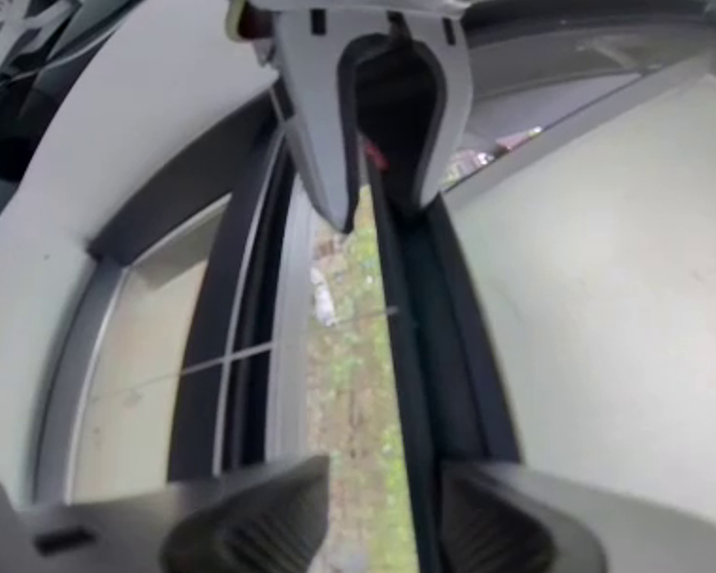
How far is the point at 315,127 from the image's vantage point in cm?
11.2

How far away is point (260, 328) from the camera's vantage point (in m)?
0.200

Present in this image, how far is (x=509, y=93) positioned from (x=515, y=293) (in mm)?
351

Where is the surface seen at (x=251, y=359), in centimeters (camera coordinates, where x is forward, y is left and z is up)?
(18.2, 7.2, -4.8)

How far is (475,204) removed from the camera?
1.728ft

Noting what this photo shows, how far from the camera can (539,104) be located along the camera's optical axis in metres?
0.427

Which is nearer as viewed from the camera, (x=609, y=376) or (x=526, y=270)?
(x=609, y=376)

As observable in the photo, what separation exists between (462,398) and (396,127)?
6.03 inches

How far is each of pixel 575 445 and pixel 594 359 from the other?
0.369 feet

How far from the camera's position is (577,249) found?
1.149ft

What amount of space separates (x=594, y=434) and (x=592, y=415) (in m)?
0.023

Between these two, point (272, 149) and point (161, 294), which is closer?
point (272, 149)

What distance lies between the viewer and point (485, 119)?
463 millimetres

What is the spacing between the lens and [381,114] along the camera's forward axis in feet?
0.539

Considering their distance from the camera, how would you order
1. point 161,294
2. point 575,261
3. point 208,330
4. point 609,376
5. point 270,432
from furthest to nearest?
point 161,294, point 575,261, point 609,376, point 208,330, point 270,432

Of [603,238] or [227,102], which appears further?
[227,102]

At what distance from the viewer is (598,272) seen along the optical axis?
0.317 meters

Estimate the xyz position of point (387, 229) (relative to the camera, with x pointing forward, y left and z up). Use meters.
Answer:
(0.159, -0.016, 0.033)

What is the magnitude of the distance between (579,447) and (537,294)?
218 mm

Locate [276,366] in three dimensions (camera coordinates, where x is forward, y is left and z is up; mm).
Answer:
(182, 56, -53)

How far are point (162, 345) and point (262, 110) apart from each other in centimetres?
67.6

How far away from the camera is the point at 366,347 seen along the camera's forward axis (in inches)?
65.76

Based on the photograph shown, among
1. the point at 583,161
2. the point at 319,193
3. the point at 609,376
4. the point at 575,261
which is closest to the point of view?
the point at 319,193
